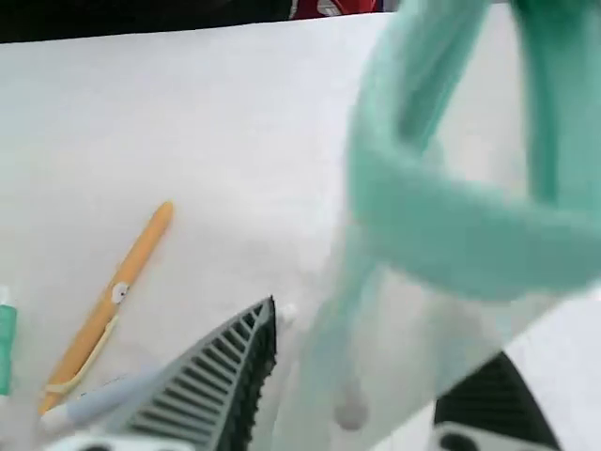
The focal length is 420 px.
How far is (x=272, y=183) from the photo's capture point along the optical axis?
0.325 metres

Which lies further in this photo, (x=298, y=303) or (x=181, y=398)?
(x=298, y=303)

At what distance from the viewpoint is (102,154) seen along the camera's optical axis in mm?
323

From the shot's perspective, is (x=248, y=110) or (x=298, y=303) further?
(x=248, y=110)

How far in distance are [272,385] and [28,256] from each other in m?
0.176

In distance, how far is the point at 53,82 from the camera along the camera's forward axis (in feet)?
1.189

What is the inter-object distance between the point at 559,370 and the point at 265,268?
197 mm

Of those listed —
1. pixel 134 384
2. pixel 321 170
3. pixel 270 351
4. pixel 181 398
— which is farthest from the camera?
pixel 321 170

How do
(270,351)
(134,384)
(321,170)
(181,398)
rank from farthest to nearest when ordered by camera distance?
(321,170) > (134,384) > (270,351) > (181,398)

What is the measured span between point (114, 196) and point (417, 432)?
0.246 metres

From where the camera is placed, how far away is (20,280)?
261 millimetres

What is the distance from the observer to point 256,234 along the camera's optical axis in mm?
297

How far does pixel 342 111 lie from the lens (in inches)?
14.97

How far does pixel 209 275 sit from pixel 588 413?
0.810 feet

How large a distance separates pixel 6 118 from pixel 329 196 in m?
0.262

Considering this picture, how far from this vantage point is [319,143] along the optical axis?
0.354 m

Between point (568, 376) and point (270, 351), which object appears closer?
point (270, 351)

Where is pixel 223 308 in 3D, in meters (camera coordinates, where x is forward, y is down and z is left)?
(0.264, 0.051, 0.048)

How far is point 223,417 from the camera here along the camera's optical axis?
0.086m

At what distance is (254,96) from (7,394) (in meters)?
0.281

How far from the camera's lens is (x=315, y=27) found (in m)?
0.448

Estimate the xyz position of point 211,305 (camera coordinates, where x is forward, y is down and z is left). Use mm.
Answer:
(264, 49, 56)

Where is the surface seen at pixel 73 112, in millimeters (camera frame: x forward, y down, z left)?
(345, -93, 184)
